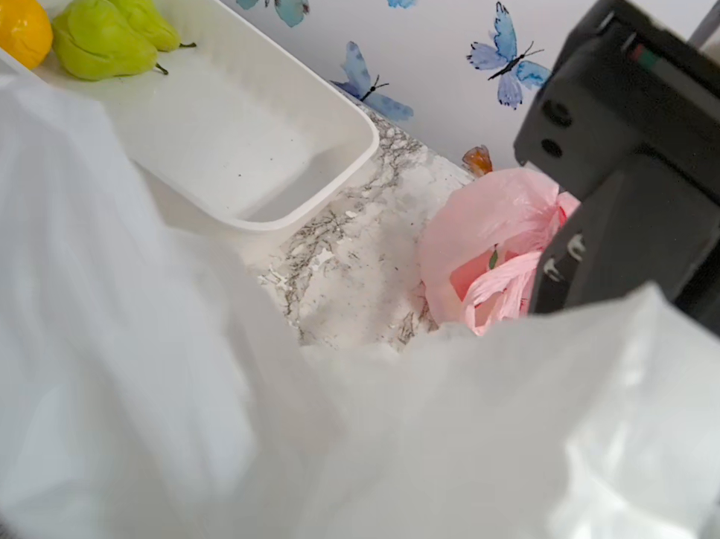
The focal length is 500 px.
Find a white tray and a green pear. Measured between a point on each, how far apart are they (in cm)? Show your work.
White tray: pixel (242, 134), depth ≈ 55.1 cm
Green pear: pixel (98, 45), depth ≈ 46.7 cm
Offset in the image plane ≈ 12.2 cm
Depth offset = 55.1 − 46.7 = 8.4 cm
Distance = √(offset in the image plane² + depth offset²) = √(12.2² + 8.4²) = 14.8 cm
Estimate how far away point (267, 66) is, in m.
0.581
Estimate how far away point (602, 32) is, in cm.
10.4
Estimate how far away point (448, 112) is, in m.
0.785
